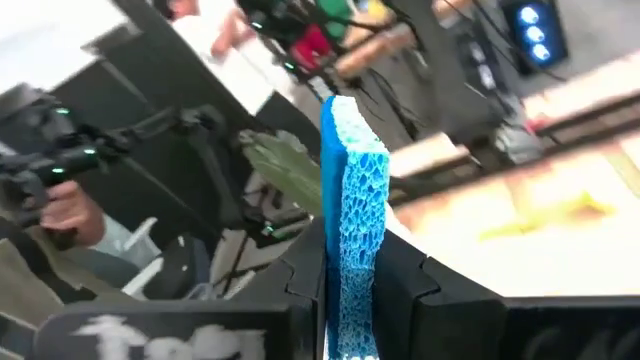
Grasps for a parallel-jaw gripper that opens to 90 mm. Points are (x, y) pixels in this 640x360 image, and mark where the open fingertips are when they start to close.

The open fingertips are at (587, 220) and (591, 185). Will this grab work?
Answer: Yes

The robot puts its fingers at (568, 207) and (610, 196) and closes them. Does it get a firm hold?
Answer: No

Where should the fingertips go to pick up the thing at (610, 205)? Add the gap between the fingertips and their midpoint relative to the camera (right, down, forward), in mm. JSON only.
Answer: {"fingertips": [[590, 222], [591, 184]], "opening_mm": 67, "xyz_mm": [393, 36, 463]}

